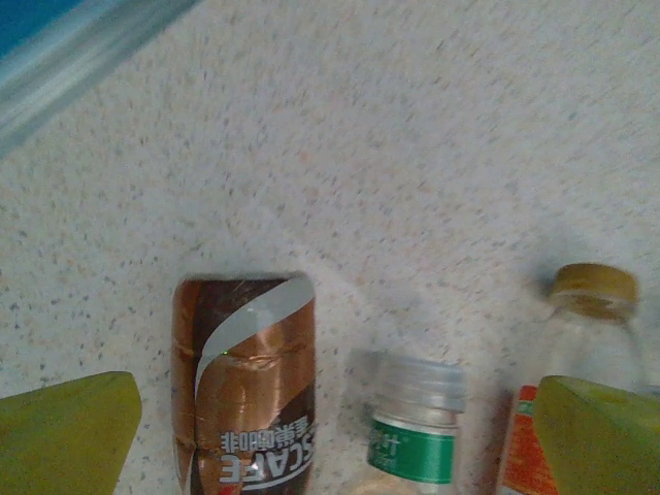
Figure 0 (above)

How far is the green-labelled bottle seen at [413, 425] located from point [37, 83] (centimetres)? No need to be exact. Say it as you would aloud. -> Twenty-five centimetres.
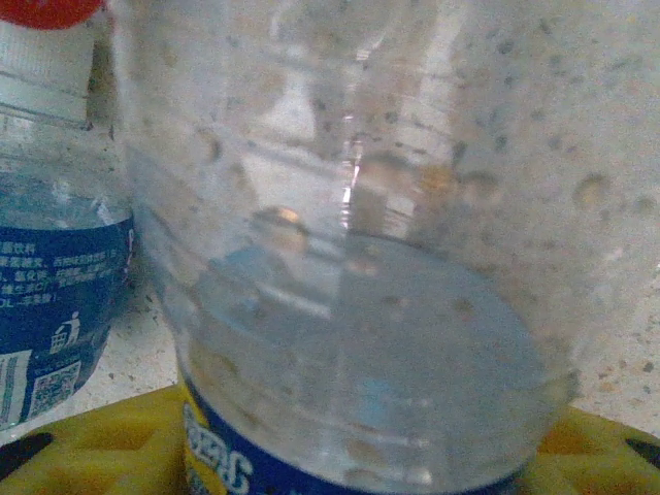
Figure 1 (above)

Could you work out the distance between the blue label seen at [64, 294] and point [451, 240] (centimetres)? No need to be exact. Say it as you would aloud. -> Eight centimetres.
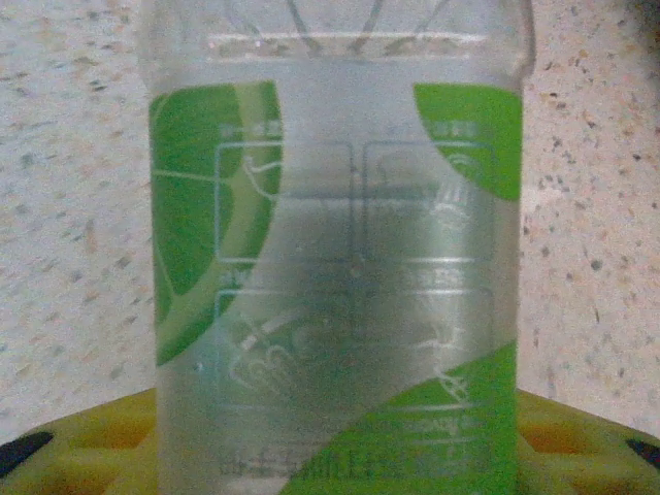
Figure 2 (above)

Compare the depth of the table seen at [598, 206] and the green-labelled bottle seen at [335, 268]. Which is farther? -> The table.
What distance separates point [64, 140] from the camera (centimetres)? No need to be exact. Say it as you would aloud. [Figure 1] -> Eleven centimetres.
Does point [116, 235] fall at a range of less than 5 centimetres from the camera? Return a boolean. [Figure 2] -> False
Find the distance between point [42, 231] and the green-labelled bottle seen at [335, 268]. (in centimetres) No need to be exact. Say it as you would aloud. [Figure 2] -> Ten centimetres.
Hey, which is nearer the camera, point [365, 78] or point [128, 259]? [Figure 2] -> Point [365, 78].
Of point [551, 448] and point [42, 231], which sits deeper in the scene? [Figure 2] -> Point [42, 231].
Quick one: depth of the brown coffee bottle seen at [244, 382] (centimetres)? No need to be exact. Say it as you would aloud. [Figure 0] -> Fourteen centimetres.
